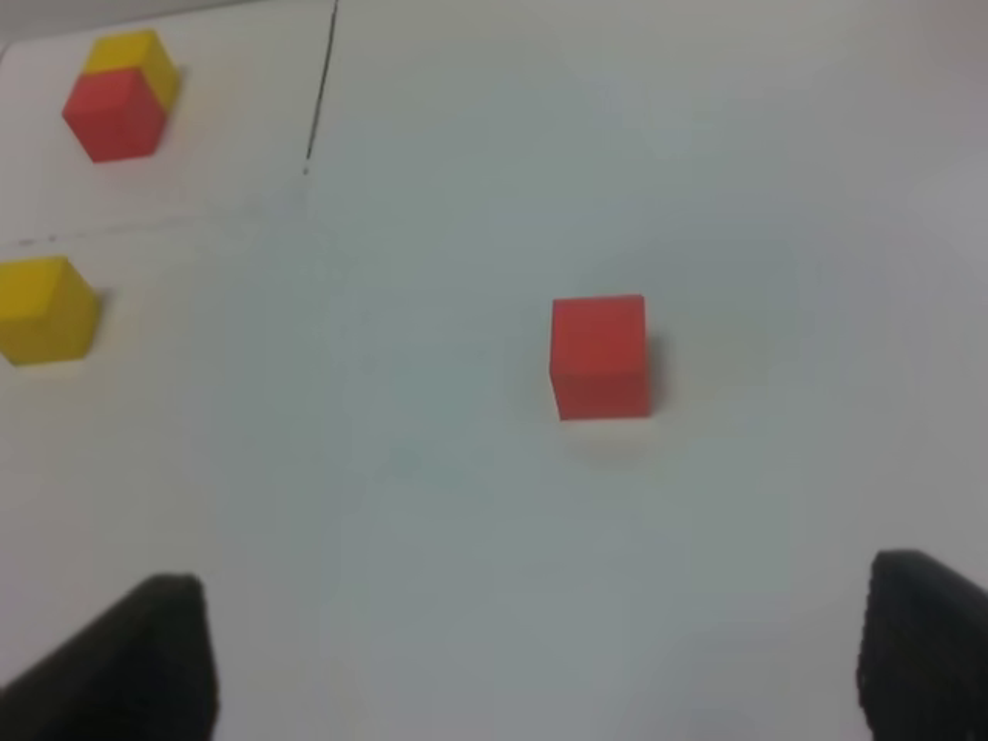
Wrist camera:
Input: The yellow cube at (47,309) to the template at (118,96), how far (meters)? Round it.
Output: approx. 0.17 meters
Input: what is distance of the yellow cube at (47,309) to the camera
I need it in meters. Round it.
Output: approx. 0.47 meters
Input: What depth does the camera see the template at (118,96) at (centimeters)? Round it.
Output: approx. 57 centimeters
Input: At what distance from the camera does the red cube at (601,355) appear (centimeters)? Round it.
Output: approx. 39 centimeters
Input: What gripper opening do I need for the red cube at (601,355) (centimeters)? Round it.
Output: approx. 4 centimeters
